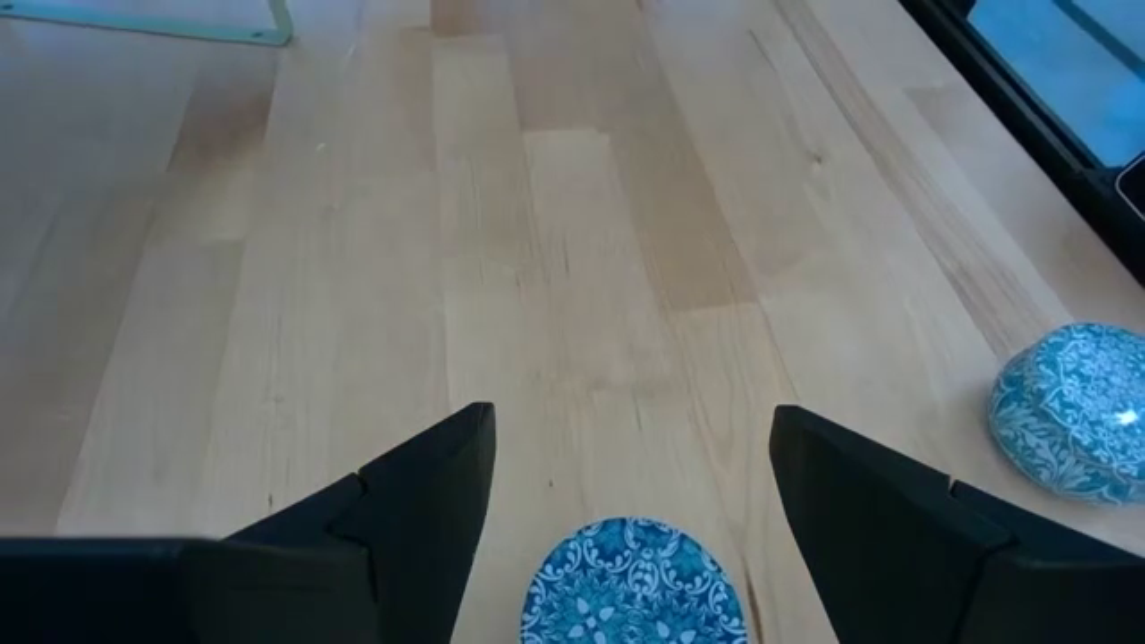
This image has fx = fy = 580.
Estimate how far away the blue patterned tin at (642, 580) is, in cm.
16.8
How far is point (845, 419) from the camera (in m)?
0.238
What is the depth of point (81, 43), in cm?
36.7
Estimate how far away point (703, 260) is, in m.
0.282
